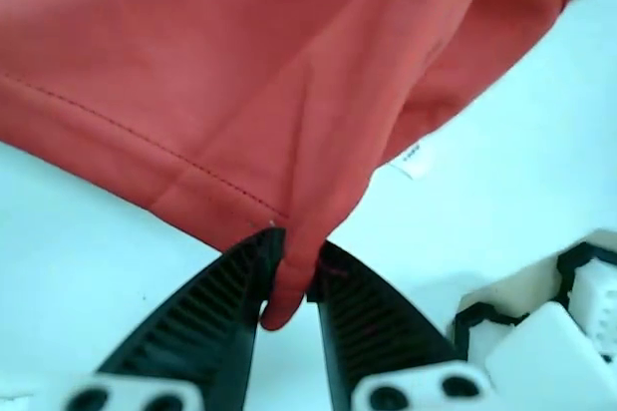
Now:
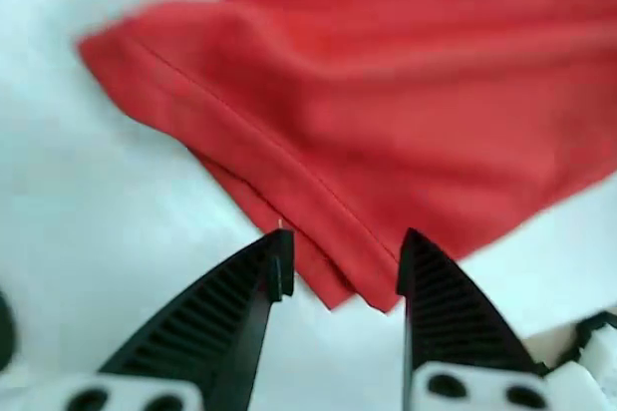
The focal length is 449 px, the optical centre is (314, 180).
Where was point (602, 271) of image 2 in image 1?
[569, 192]
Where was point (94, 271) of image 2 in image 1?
out of view
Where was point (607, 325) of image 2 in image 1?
[593, 260]
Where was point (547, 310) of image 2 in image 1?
[513, 245]
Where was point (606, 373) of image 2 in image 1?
[597, 314]
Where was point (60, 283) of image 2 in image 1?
out of view
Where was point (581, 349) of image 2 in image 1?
[569, 292]
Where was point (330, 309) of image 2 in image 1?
hidden
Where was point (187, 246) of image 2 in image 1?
[77, 197]
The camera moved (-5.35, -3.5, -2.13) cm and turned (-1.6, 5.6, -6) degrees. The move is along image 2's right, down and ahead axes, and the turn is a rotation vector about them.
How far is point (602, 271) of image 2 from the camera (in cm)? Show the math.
Same point in image 1: (569, 192)
Lens distortion: small
Corrected for the turn = (569, 192) rotated by (1.6, -5.6, 6) degrees = (512, 202)
Disparity in x = 512 − 602 = -90 px
Pixels from centre = 512 − 314 = 198 px
Depth = (focal length × move right − pixels from centre × move ahead) / disparity = (449 × (-5.35) − 198 × (-2.13)) / (-90) = (-2402.15 − (-421.74)) / (-90) = -1980.41 / (-90) = 22.0 cm
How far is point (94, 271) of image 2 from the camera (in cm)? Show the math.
Same point in image 1: out of view, so can't triangulate
Depth ≈ 18.1 cm
